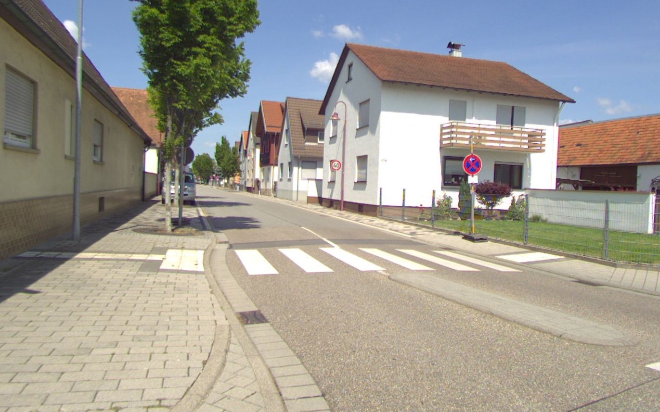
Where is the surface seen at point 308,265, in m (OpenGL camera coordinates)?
(-0.40, -1.06, -8.81)

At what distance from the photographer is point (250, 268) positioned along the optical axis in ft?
27.5

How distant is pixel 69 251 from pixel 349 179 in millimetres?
18812

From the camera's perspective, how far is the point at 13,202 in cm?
789

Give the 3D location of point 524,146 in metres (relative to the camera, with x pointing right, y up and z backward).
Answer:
(9.32, 2.75, -22.99)

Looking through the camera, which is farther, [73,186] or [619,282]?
[73,186]

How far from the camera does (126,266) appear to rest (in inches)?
303

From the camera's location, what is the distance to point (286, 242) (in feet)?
40.0

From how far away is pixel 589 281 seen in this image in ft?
28.6

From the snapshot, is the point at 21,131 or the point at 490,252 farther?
the point at 490,252

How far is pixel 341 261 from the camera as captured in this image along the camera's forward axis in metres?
9.44

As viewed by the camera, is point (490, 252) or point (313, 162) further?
point (313, 162)

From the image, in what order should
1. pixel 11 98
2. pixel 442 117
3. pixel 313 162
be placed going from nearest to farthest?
1. pixel 11 98
2. pixel 442 117
3. pixel 313 162

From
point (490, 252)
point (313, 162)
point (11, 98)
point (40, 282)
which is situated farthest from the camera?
point (313, 162)

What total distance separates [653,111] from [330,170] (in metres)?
19.4

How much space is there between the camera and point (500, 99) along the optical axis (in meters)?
23.9

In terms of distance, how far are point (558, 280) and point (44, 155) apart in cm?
1012

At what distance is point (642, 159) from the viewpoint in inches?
1019

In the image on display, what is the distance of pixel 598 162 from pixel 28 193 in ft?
96.9

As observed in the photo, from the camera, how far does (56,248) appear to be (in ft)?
29.4

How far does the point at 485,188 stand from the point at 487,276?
46.7ft

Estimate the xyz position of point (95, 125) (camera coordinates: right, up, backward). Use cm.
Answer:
(-745, 247, -1503)

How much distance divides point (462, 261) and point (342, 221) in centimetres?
989
